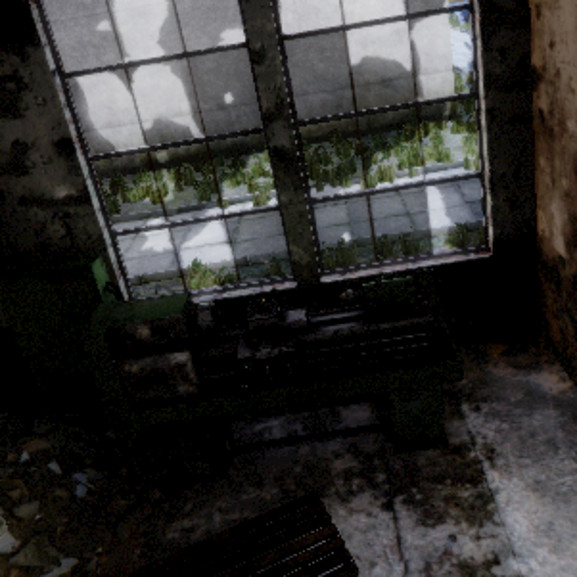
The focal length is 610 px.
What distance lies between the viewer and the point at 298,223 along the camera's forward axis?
5.86 meters

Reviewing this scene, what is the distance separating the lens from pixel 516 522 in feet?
14.8

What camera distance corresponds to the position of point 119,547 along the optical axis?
16.6 feet

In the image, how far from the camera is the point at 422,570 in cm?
435

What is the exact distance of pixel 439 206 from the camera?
10.3 meters

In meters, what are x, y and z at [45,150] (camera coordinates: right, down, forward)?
(-2.19, -1.28, 5.58)

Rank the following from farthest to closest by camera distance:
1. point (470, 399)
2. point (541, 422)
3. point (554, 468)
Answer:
point (470, 399) → point (541, 422) → point (554, 468)

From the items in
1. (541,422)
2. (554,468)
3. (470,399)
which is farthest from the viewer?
(470,399)

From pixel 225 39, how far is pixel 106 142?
405 cm

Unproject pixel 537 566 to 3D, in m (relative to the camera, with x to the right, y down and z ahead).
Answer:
(1.67, 1.82, 4.20)

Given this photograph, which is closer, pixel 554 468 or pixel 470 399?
pixel 554 468

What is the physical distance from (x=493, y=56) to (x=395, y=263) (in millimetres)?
2178

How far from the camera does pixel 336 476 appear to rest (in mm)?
5256

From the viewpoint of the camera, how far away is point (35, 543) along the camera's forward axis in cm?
505

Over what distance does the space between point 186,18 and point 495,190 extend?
36.2 ft

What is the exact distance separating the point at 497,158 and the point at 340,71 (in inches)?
396

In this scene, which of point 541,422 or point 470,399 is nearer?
point 541,422

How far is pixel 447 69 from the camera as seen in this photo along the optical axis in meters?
14.6

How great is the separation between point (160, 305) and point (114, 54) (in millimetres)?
11582

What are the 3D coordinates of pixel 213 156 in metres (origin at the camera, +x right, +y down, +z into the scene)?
(-1.90, -3.48, 15.71)

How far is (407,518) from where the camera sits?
4.75m

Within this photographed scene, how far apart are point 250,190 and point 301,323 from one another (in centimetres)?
791
